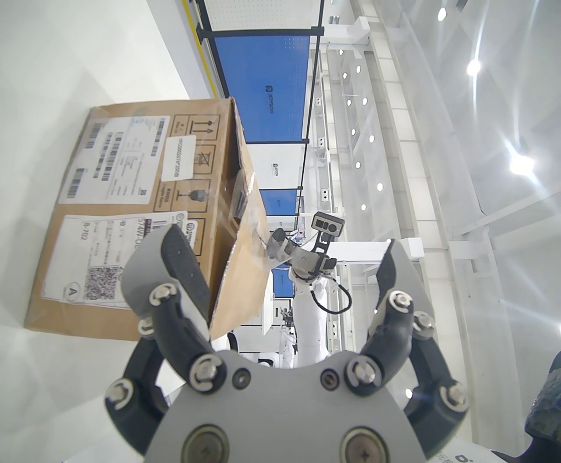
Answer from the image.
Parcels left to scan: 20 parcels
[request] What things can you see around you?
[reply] Cardboard box, shipping labels, gripper fingers, robot arm, blue panels, ceiling lights
[request] Find the depth of the box at (132, 197). Use cm.
[reply] 18 centimetres
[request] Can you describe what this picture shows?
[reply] A cardboard box with white shipping labels sits on a white surface in front of your gripper, with another robot arm, blue panels and bright ceiling lights in the background.
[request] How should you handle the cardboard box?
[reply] Gently, keeping it upright
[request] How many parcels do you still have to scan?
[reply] 20 parcels
[request] please estimate depth for pixel (187, 159)
Use cm.
[reply] 19 centimetres
